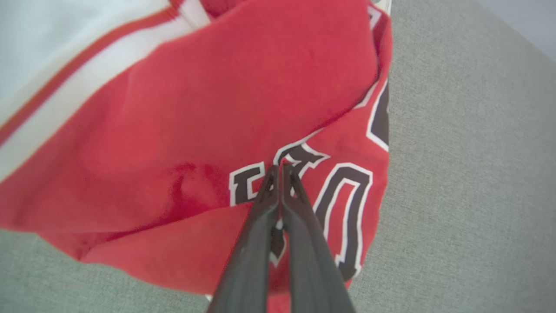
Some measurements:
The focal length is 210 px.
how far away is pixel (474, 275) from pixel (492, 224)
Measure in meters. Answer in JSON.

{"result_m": 0.053}

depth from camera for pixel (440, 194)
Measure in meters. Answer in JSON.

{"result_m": 0.187}

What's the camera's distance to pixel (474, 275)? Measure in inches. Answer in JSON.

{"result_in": 7.5}

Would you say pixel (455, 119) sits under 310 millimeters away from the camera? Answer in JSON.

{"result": true}

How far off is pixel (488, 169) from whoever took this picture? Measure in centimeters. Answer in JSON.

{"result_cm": 20.3}

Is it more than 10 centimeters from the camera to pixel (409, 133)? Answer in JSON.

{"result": true}

